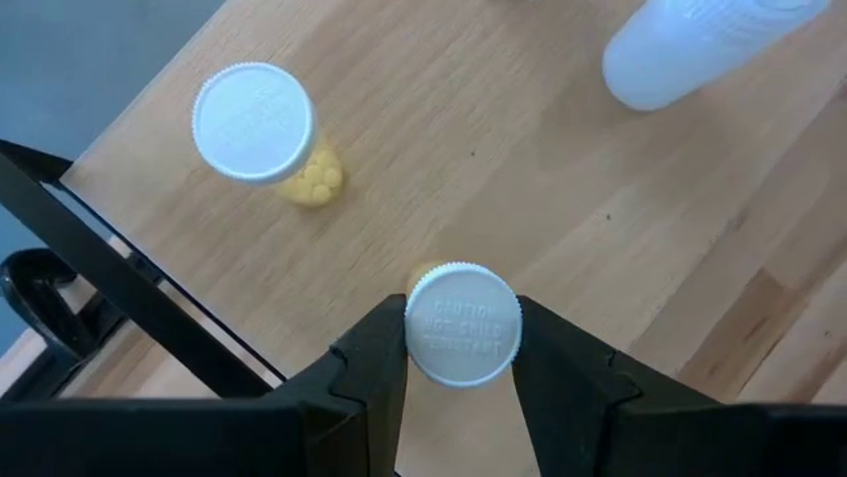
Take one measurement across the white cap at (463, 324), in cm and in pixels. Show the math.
Real size ≈ 2.7 cm
Edge pixels: (463, 263), (463, 387)
Apparent size = 387 − 263 = 124 px
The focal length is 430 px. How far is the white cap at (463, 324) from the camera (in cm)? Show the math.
Distance = focal length × real size / apparent size = 430 × 2.7 / 124 = 9.4 cm
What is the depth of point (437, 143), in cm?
15.5
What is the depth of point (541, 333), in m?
0.082
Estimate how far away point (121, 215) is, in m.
0.151
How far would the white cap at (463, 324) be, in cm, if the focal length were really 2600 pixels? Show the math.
Distance = focal length × real size / apparent size = 2600 × 2.7 / 124 = 56.6 cm
